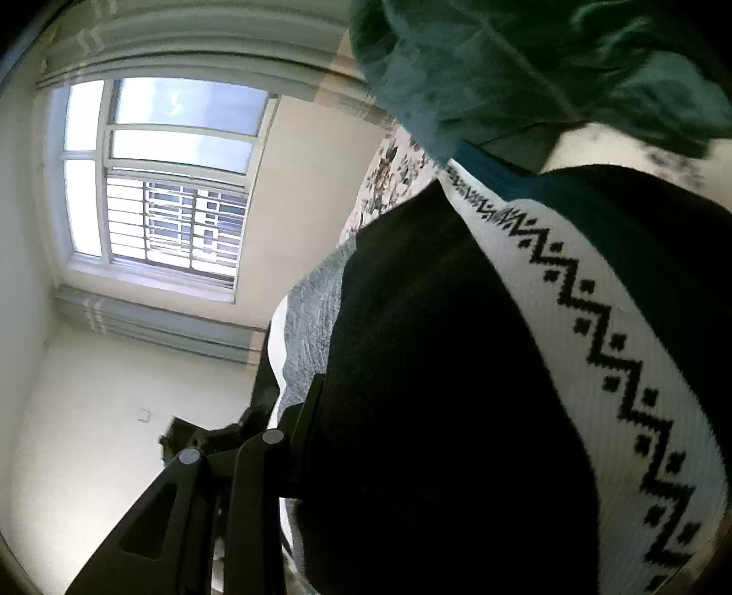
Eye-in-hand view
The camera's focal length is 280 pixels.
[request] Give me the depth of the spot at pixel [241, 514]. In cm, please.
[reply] around 4.8 centimeters
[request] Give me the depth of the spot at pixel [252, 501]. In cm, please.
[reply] around 5.2 centimeters
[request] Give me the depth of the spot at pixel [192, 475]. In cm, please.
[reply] around 5.9 centimeters
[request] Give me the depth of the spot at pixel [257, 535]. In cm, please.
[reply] around 4.2 centimeters
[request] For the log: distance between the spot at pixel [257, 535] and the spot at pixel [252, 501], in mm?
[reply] around 11 millimeters
